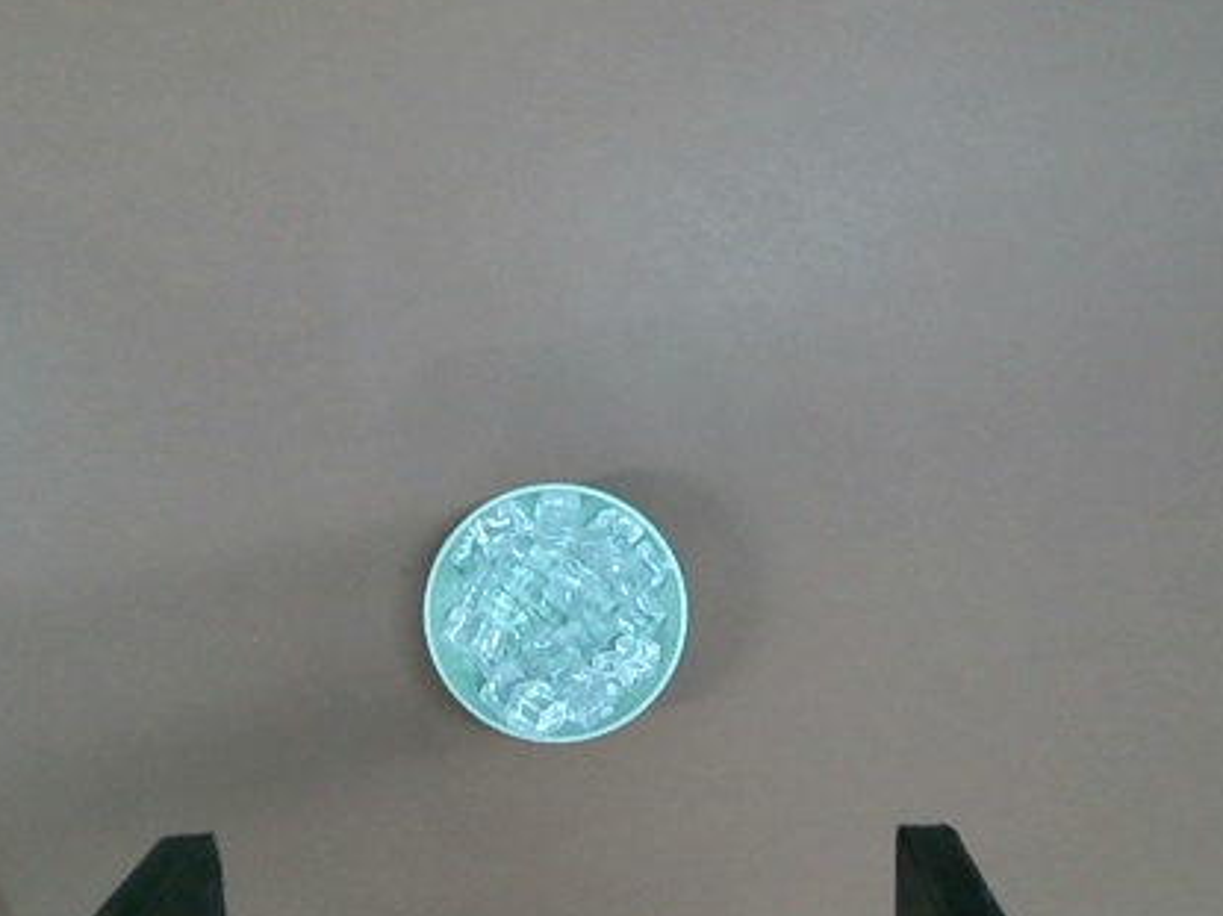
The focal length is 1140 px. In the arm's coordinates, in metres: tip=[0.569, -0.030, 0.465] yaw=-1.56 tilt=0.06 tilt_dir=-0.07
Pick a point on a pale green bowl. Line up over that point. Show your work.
Pale green bowl: at (443, 584)
Where the gripper would land: (605, 505)
Offset right in the picture ≈ -0.083 m
Offset up in the picture ≈ -0.039 m
Picture right, in the arm's axes = (cos(yaw), sin(yaw)) = (cos(-1.56), sin(-1.56)) = (0.011, -1.000)
Picture up, in the arm's axes = (-sin(yaw), cos(yaw)) = (1.000, 0.011)
Move = offset right × picture right + offset up × picture up = -0.083 × (0.011, -1.000) + (-0.039) × (1.000, 0.011) = (-0.040, 0.083) m
New position = tip + move = (0.569, -0.030) + (-0.040, 0.083) = (0.529, 0.053) m
Length of the move = √((-0.040)² + 0.083²) = 0.092 m
Lined up before the move (within 0.02 m)? 0.092 ≥ 0.02, so no
